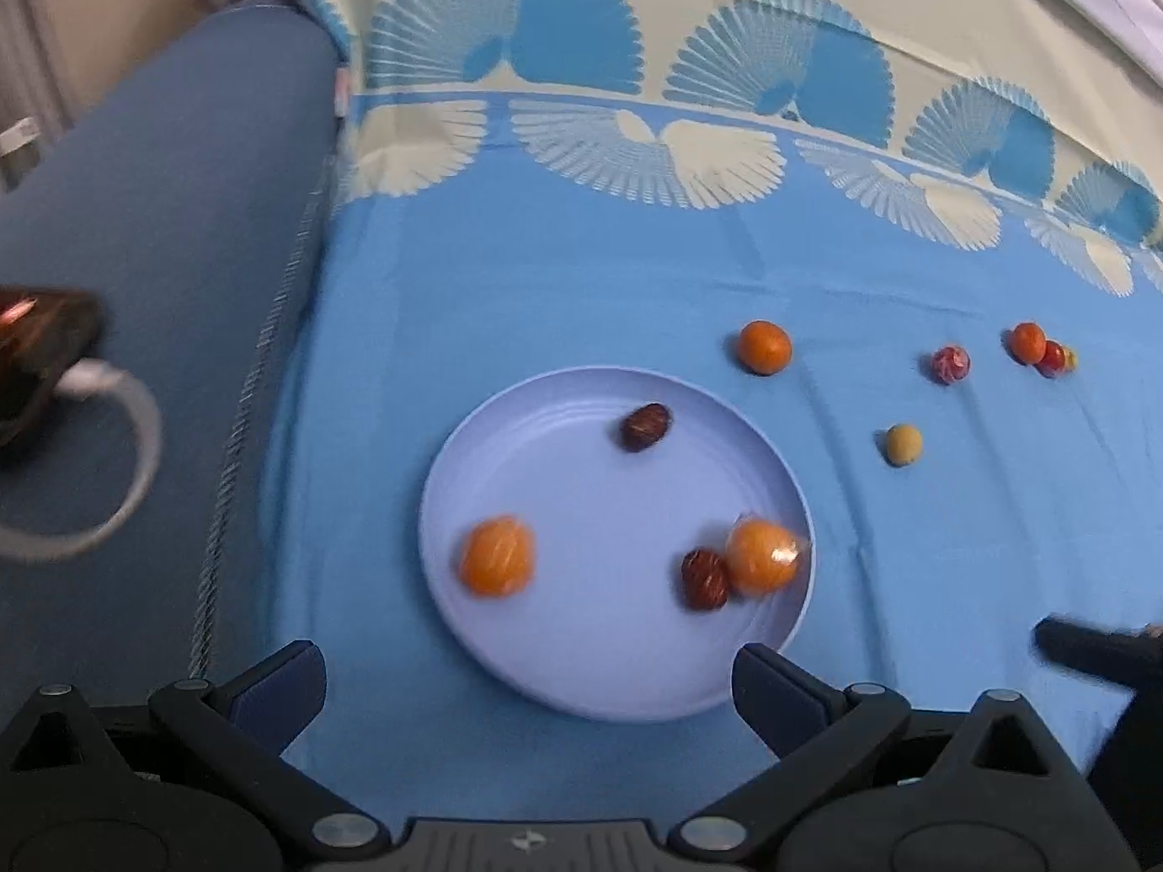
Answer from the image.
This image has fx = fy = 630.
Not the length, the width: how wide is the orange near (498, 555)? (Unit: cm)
3.4 centimetres
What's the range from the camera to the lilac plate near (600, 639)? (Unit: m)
0.296 metres
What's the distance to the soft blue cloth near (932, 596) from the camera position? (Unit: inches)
12.2 inches
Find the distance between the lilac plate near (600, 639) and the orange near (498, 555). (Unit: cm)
6.4 centimetres
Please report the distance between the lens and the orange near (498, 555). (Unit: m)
0.289 metres
